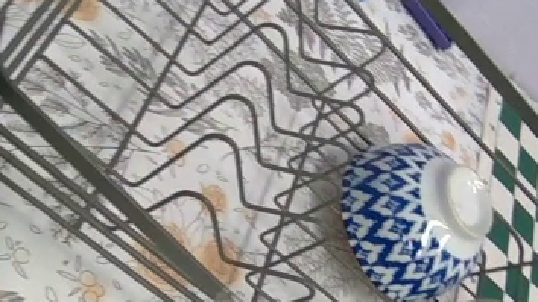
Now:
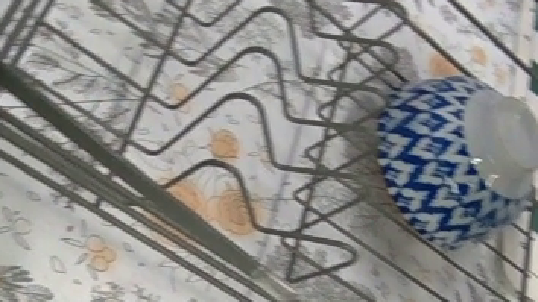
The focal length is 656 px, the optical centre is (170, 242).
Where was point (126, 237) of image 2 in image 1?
[117, 274]
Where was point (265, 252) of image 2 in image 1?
out of view
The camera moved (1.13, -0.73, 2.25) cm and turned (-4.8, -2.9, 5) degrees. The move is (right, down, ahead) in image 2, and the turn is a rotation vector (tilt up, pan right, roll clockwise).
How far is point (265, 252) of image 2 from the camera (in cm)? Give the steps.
Match in image 1: out of view, so can't triangulate
Depth by eye: about 37.0 cm
